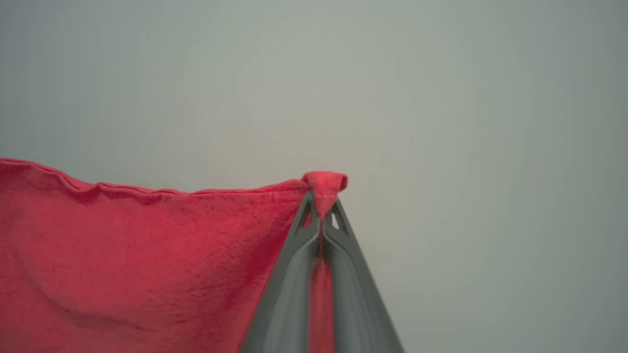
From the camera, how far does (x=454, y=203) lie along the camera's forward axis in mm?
344

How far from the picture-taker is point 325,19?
36.1 cm

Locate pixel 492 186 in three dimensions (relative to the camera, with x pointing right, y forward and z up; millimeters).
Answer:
(248, 329, -16)

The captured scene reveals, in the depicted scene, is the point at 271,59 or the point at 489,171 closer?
the point at 489,171

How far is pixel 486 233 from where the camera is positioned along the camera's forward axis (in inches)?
13.32

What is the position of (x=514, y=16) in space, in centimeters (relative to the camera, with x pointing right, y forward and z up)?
(27.4, 31.4, 21.6)

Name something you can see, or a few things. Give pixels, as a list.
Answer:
- garment [147, 255]

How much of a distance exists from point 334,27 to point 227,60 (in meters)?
0.175

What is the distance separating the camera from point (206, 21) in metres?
0.387

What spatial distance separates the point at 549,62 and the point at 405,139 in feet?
0.711

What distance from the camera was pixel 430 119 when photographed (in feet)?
1.120

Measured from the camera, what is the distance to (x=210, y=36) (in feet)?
1.266

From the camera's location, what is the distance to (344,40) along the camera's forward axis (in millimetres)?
356

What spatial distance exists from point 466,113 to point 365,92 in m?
0.142

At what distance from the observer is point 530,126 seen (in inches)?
12.59
